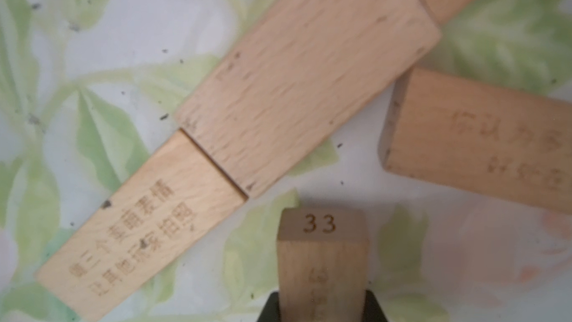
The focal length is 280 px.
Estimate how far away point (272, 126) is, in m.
0.07
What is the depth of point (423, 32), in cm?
6.2
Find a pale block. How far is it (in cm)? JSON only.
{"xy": [323, 237], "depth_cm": 7.6}
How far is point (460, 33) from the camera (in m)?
0.07
